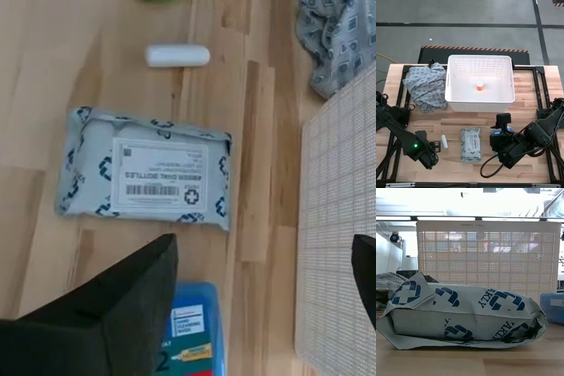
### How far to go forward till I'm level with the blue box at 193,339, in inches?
6.7

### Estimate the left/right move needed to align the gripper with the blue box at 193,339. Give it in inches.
2.2 to the left

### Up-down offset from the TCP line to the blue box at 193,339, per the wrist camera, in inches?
8.1 down

